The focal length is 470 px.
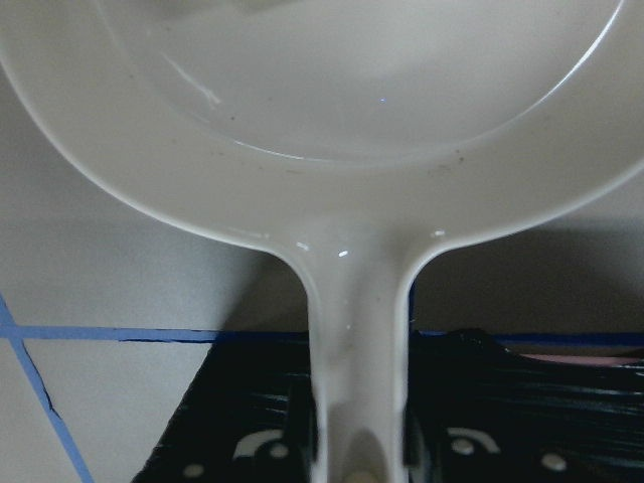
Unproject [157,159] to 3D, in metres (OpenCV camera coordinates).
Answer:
(-0.058, -0.029, 0.165)

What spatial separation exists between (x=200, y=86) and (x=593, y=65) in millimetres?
150

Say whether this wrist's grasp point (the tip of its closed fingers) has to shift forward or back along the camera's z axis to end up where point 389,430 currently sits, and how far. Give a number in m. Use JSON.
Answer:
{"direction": "back", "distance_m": 0.021}

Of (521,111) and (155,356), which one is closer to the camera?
(521,111)

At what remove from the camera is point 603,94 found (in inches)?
6.44

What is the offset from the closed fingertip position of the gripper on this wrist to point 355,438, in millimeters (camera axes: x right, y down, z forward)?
(-2, 1, -20)

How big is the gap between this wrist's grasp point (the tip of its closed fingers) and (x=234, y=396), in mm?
91

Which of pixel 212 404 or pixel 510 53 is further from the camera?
pixel 212 404

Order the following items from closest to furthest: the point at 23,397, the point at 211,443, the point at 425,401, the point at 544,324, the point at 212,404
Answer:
1. the point at 425,401
2. the point at 211,443
3. the point at 212,404
4. the point at 544,324
5. the point at 23,397

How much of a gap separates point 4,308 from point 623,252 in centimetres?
33.9

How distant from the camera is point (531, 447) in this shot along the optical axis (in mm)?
125

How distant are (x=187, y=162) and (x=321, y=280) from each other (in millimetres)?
70

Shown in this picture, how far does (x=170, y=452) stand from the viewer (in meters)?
0.20

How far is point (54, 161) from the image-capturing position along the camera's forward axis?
225 millimetres

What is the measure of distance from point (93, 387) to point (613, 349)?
1.026 ft

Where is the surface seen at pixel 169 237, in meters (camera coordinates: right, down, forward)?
(-0.079, -0.003, 0.242)

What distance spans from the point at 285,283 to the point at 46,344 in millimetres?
160

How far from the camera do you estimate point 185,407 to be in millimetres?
227

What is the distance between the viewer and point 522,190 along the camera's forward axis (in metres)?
0.15

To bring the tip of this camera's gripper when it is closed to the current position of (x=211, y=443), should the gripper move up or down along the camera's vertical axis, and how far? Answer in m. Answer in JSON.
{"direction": "down", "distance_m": 0.031}

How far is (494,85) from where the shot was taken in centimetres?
18.3

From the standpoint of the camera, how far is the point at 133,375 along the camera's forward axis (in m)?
0.29

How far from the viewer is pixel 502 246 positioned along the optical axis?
231 mm

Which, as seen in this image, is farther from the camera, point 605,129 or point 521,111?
point 521,111

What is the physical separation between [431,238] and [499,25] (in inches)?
3.65

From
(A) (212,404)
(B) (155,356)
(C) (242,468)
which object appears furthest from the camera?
(B) (155,356)

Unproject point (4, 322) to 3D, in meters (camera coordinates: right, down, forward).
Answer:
(-0.193, 0.048, 0.281)
